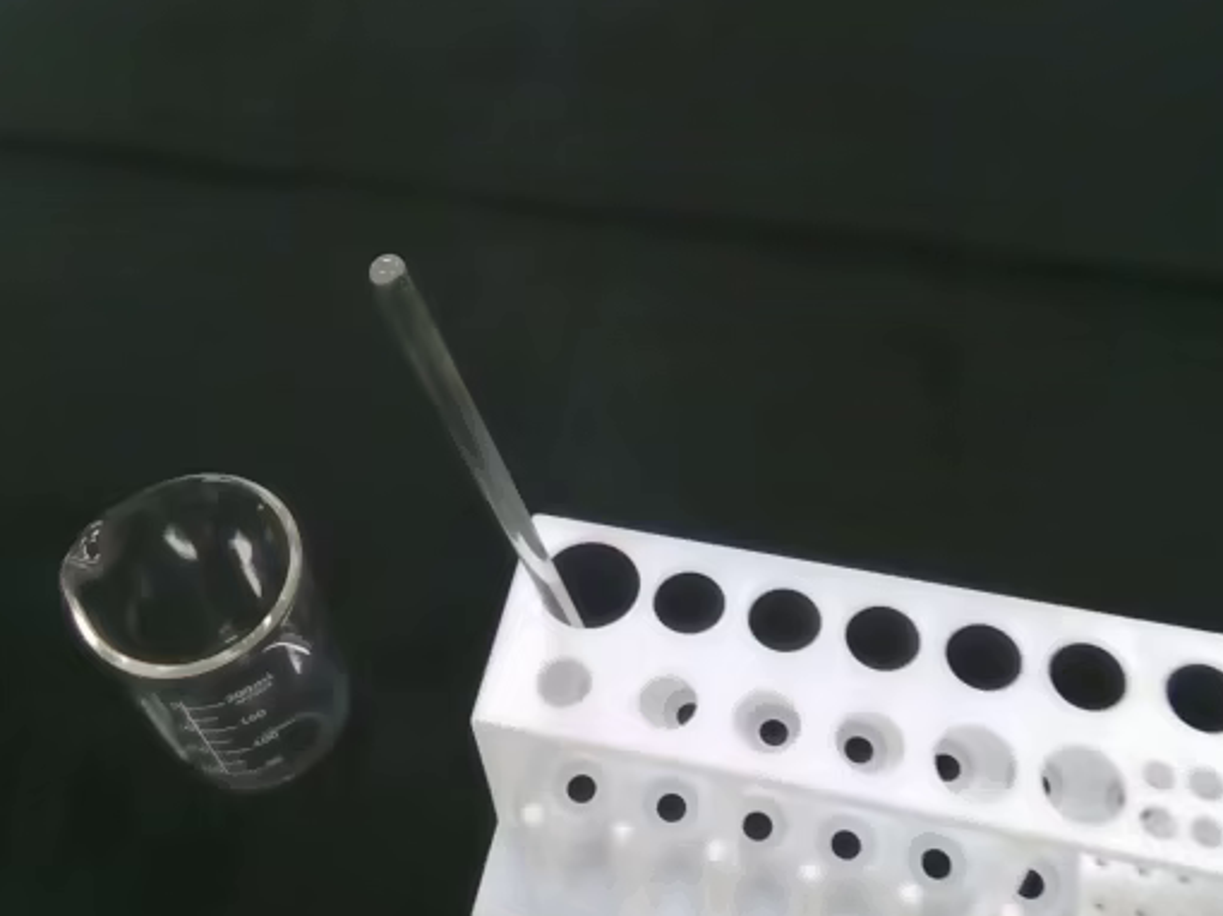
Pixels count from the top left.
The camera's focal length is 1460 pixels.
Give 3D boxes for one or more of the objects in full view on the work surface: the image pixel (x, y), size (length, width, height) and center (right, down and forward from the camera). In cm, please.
glass beaker: [197, 591]; [6.9, 6.7, 9.6]; [-12.6, 6.0, 48.1] cm

